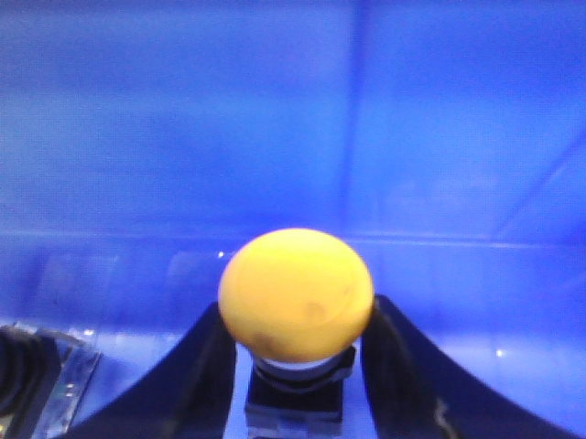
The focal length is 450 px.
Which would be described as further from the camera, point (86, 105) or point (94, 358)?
point (94, 358)

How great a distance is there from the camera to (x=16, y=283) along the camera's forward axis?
0.194m

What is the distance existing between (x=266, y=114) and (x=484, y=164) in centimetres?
6.9

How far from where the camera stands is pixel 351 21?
96 mm

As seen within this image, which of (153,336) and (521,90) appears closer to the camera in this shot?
(521,90)

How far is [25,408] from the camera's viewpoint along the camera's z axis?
0.463 feet

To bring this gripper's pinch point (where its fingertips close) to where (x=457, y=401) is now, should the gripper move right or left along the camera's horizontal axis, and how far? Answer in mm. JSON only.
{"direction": "right", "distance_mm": 24}

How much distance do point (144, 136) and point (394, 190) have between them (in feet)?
0.276

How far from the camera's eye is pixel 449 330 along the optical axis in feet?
0.577

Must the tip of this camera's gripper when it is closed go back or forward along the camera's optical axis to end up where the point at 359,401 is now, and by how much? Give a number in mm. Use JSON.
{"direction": "forward", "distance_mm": 48}

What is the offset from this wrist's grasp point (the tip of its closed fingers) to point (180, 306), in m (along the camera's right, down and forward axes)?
(-0.048, 0.008, 0.069)

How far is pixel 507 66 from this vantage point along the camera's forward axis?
0.344 ft

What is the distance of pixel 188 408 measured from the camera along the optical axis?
70mm

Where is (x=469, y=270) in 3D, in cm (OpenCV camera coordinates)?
(7.1, 2.5, 18.6)

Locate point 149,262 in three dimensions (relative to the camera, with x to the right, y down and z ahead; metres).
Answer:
(-0.063, 0.023, 0.195)

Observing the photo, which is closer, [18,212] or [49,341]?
[49,341]

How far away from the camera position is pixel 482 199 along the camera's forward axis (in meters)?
0.159

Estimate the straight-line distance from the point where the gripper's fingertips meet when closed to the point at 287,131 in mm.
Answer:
56

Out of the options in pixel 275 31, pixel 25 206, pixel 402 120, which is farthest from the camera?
pixel 25 206

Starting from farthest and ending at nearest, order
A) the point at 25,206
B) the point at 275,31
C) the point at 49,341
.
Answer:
the point at 25,206, the point at 49,341, the point at 275,31

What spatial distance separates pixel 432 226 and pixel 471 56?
0.089m

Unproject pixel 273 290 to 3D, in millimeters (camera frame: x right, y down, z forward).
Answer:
(-5, 18, 98)

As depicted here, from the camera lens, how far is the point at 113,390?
0.175 m

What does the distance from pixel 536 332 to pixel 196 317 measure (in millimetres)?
133

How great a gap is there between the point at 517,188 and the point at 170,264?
139 millimetres

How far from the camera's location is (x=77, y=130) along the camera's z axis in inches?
5.30

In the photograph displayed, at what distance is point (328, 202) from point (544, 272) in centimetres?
9.5
